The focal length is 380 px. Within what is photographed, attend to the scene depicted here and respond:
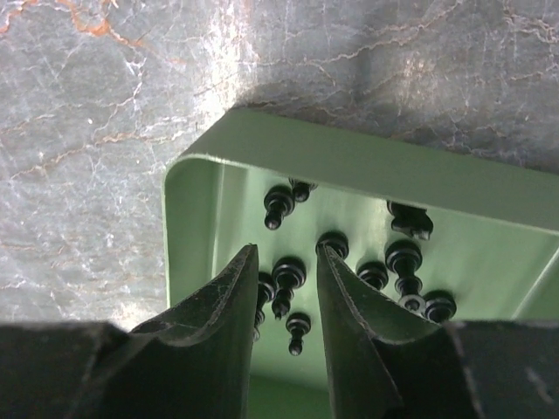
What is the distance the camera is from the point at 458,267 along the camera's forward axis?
7.72 inches

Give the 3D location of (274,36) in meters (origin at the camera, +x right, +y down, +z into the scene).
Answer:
(-0.002, -0.071, 0.155)

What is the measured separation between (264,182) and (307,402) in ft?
0.538

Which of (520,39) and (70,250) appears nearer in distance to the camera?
(520,39)

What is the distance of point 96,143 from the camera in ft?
0.639

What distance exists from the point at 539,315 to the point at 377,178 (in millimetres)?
138

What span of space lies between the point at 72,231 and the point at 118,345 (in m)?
0.222

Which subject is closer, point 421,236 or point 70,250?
point 421,236

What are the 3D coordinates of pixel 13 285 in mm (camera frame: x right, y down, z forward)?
(-184, 52, 264)

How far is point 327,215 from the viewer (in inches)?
7.57

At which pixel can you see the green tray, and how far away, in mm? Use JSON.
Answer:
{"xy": [412, 188], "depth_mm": 124}

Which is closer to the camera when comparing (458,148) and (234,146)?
(234,146)

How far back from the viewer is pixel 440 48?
0.146 m

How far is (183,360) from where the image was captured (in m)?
0.046

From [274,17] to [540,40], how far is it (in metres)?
0.103

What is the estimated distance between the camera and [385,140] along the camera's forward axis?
161mm

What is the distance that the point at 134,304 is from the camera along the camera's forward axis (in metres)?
0.254

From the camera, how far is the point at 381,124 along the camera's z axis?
16.6 centimetres
